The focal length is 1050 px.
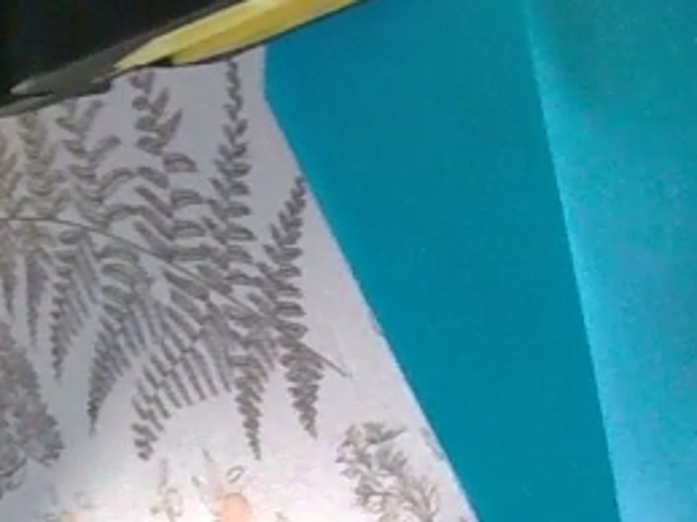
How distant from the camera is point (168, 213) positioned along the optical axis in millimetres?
214

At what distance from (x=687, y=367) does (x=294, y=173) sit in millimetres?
80

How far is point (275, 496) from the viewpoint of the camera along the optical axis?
202 mm

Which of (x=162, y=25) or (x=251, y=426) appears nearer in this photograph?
(x=162, y=25)

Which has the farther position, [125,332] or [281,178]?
[125,332]

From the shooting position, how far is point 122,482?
0.814 feet

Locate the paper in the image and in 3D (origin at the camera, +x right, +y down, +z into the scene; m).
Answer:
[663,133], at (0.037, -0.015, 0.122)

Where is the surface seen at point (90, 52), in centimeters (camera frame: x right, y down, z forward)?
(-2.3, -1.8, 9.3)

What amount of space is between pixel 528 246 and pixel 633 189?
0.75 inches

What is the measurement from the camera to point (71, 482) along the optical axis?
270 mm

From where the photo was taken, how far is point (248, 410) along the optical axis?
20.4 centimetres

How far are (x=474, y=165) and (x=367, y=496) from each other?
66 millimetres

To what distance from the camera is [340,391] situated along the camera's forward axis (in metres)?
0.182

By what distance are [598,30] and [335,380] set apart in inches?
3.21

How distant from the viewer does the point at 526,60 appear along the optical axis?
0.137 metres

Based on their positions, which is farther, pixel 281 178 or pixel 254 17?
pixel 281 178

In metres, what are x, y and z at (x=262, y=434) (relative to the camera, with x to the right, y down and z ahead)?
(-0.016, 0.033, 0.202)

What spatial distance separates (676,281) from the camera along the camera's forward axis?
0.409 feet
